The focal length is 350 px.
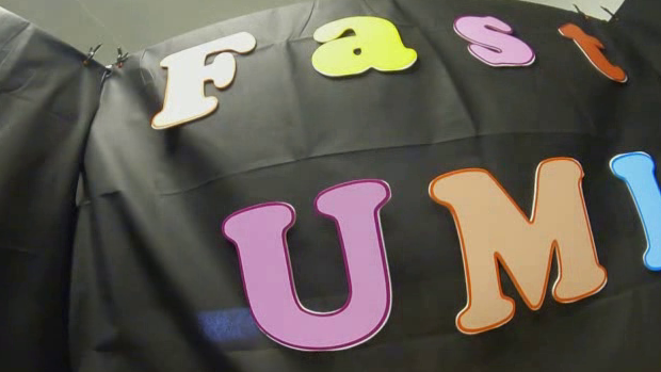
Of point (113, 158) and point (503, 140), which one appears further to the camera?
point (113, 158)

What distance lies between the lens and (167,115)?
66.5cm

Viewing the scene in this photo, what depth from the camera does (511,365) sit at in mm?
426

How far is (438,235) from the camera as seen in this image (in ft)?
1.588

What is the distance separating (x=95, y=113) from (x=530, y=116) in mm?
1001

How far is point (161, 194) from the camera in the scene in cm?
60.3

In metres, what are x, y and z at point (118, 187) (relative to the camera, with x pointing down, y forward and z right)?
(-0.020, 0.623, -0.439)

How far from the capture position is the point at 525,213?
18.56 inches

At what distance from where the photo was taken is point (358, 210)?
0.510 m

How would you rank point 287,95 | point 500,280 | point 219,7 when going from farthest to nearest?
1. point 219,7
2. point 287,95
3. point 500,280

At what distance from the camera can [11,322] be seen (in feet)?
1.223

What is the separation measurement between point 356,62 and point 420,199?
12.36 inches

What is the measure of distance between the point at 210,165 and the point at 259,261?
0.223m

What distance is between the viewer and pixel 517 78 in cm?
55.2

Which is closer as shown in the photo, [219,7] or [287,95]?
[287,95]

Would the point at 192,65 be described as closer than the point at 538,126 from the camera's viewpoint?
No

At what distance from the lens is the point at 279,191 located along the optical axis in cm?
54.9

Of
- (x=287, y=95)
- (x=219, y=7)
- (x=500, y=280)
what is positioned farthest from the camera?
(x=219, y=7)

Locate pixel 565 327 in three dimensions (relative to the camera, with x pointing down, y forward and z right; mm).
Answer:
(228, 424, 405)

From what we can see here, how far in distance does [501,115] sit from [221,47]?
23.47 inches

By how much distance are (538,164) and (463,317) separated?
0.306 m

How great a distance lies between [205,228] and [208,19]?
71.2 cm

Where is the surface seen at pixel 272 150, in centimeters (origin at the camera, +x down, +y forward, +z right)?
(-7.0, 57.6, -9.7)
